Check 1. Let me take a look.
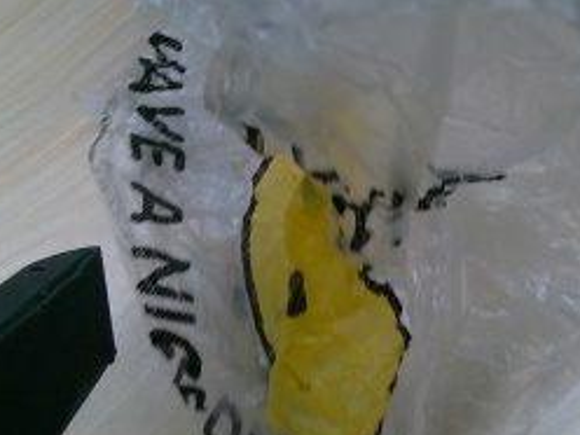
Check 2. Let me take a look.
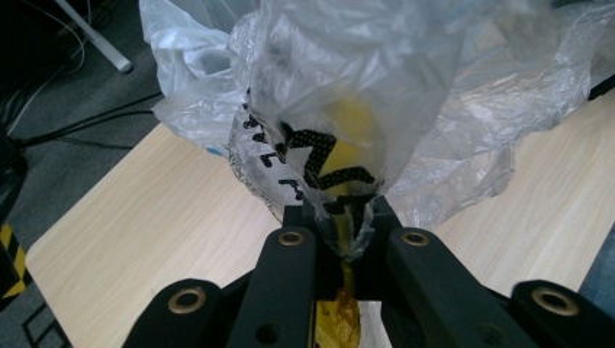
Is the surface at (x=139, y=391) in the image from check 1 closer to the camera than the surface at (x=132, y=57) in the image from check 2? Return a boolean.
True
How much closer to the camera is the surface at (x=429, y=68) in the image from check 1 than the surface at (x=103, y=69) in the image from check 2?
1487 mm.
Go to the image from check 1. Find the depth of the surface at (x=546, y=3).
186 mm.
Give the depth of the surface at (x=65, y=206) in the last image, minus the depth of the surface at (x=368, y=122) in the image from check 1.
1144 mm.
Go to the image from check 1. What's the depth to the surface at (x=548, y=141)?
166 mm.
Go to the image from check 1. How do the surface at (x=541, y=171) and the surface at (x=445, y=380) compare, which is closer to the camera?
The surface at (x=445, y=380).
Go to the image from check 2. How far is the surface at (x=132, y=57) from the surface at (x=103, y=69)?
170 mm.
